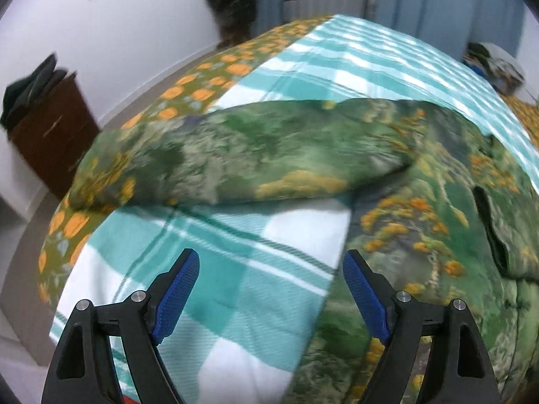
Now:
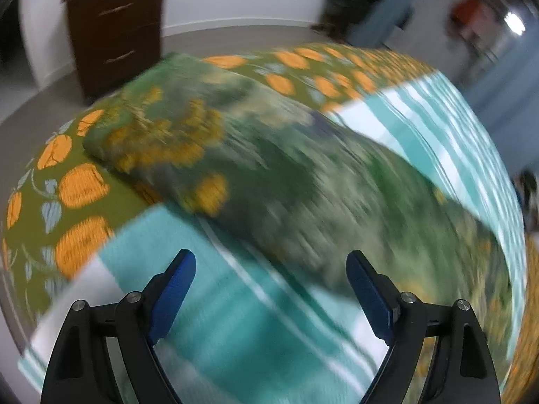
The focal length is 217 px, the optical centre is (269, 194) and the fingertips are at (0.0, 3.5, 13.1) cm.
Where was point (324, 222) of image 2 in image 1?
[194, 169]
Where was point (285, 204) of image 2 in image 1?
[166, 172]
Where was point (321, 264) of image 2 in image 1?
[198, 191]
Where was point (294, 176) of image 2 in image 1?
[169, 156]
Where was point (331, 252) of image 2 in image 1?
[205, 182]
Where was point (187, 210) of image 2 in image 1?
[123, 202]
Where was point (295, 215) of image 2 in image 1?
[174, 178]
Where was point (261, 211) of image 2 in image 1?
[155, 181]
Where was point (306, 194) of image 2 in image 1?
[178, 162]
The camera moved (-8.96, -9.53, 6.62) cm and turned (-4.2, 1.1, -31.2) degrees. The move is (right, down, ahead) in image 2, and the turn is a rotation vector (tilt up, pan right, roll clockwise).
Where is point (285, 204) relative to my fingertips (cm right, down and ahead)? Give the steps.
Same point in image 1: (166, 172)
Lens distortion: too large to triangulate
Depth by eye ≈ 13.9 cm
Right of the camera = (x - centre x) × depth / focal length = (285 - 269) × 13.9 / 217 = 1.0 cm
Down from the camera = (y - centre y) × depth / focal length = (204 - 194) × 13.9 / 217 = 0.6 cm
Offset = (right, down, depth) - fingertips = (1.0, 0.6, 13.9) - (0.0, 3.5, 13.1) = (1.0, -2.9, 0.8) cm
Between the fingers? no
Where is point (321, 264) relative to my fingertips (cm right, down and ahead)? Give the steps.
Same point in image 1: (198, 191)
Lens distortion: small
Without the rotation = (198, 191) rotated by (4.2, -1.1, 31.2) degrees = (209, 138)
Shift in y = 138 - 264 = -126 px
Pixels from centre = 138 - 194 = -56 px
Depth = (focal length × move down - pixels from centre × move ahead) / shift = (217 × (-9.53) - (-56) × 6.62) / (-126) = (-2068.01 - (-370.72)) / (-126) = -1697.29 / (-126) = 13.5 cm
Right of the camera ≈ 3.5 cm
Down from the camera ≈ 4.6 cm
Offset = (right, down, depth) - fingertips = (3.5, 4.6, 13.5) - (0.0, 3.5, 13.1) = (3.5, 1.1, 0.4) cm
Between the fingers? maybe
